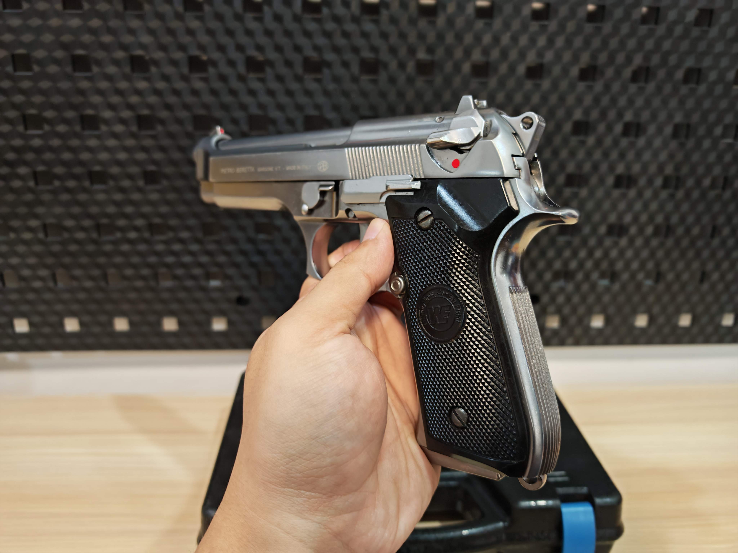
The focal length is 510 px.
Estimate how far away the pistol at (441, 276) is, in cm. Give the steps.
Opposite edges: (464, 94), (464, 471)
True span ≈ 17.9 cm
Span in pixels = 471 − 94 = 377 px
Depth = focal length × true span / span in pixels = 510 × 17.9 / 377 = 24.2 cm
